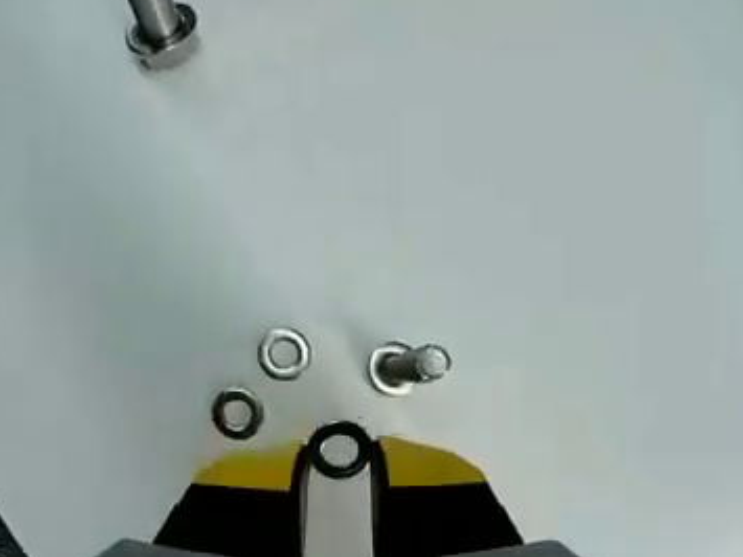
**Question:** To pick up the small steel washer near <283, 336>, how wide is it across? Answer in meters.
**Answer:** Approximately 0.02 meters.

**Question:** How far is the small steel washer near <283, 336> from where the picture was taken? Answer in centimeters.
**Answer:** I'd estimate 16 centimeters.

